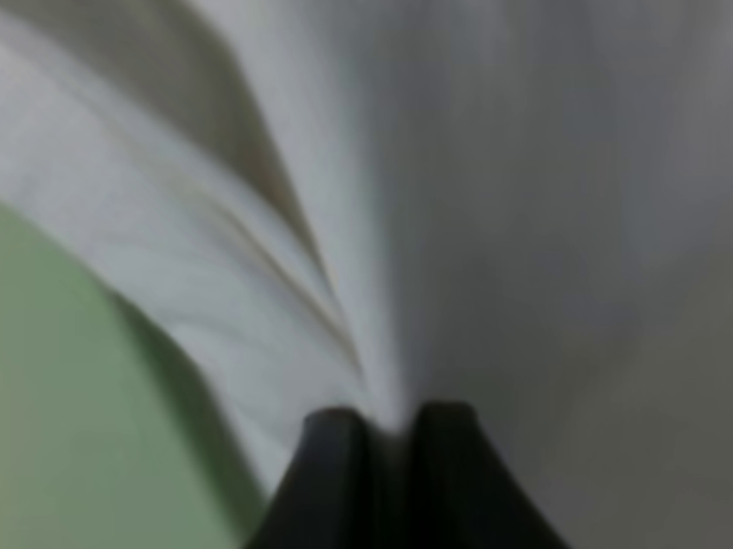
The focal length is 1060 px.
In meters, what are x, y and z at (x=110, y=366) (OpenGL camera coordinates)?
(-0.075, -0.027, -0.311)

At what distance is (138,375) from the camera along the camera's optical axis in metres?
0.309

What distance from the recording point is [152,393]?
0.308m

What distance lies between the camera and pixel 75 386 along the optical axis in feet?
1.035

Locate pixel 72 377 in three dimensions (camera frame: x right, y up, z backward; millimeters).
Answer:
(-87, -30, -315)

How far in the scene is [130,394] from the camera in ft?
1.019

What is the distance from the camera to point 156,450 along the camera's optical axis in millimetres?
312

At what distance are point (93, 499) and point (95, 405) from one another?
0.029 m

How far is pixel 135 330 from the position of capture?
12.06 inches

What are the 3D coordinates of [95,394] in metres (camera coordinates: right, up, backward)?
(-0.080, -0.035, -0.314)

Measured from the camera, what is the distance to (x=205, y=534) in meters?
0.312

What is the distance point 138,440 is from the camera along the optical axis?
1.027 feet

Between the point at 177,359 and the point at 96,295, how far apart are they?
0.030m

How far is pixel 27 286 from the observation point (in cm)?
31.3
